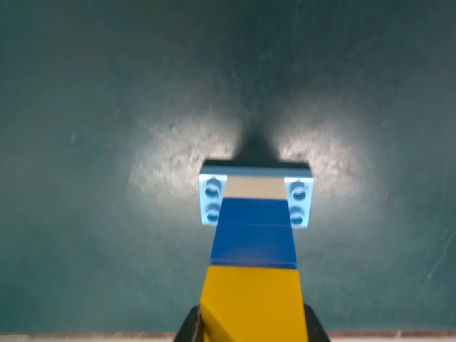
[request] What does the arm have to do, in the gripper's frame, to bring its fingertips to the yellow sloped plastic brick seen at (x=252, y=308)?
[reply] Right 0.1in, up 0.5in, back 0.2in.
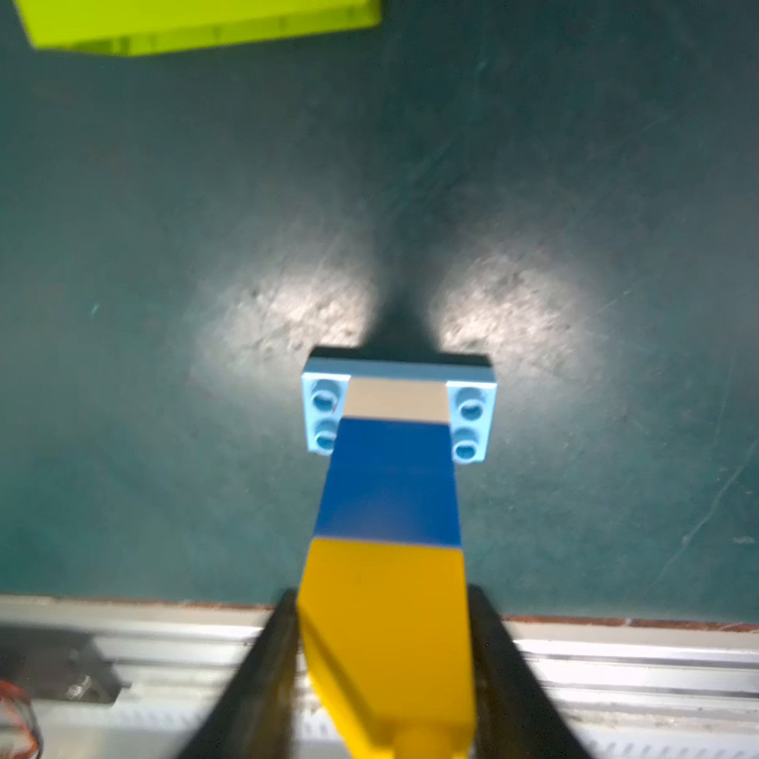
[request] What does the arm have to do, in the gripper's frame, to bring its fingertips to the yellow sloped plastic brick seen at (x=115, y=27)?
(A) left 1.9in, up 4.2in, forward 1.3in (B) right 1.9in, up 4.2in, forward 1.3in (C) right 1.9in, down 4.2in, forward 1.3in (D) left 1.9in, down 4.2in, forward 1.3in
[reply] A
